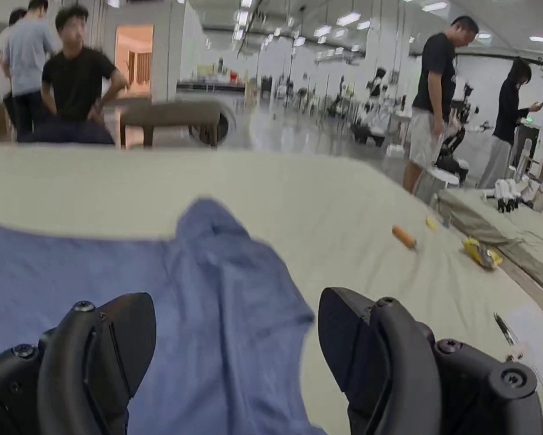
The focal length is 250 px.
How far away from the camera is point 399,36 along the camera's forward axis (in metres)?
5.138

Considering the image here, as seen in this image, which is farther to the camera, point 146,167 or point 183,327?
point 146,167

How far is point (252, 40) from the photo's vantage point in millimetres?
6139

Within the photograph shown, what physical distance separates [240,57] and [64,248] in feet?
25.310

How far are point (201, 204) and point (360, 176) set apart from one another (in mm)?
667

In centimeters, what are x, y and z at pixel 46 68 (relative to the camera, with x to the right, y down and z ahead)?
(-147.6, -93.8, 95.4)

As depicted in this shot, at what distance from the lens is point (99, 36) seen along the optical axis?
4.224 metres

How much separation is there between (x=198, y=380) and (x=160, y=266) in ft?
0.661

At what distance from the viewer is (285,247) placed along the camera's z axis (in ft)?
1.579

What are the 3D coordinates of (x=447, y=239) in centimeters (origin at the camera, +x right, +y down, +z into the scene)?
(48.2, 7.5, 57.9)

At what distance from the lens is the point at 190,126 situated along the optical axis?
1123 mm

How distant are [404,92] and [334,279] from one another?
7.565m

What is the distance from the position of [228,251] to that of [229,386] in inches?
9.33

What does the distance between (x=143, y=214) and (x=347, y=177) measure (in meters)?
0.703

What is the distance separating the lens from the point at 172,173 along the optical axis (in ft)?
2.332

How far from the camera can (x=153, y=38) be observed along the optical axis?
15.941ft

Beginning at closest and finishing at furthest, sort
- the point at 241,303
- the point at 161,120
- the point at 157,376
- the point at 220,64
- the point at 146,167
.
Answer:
the point at 157,376
the point at 241,303
the point at 146,167
the point at 161,120
the point at 220,64

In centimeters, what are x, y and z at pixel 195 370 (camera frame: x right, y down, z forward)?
(-8.2, 18.3, 25.0)

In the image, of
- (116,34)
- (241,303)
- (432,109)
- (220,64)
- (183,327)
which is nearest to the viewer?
(183,327)

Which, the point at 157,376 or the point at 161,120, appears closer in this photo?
the point at 157,376

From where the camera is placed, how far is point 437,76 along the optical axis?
123.5cm

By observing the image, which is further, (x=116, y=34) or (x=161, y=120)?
(x=116, y=34)

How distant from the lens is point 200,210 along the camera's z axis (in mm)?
478
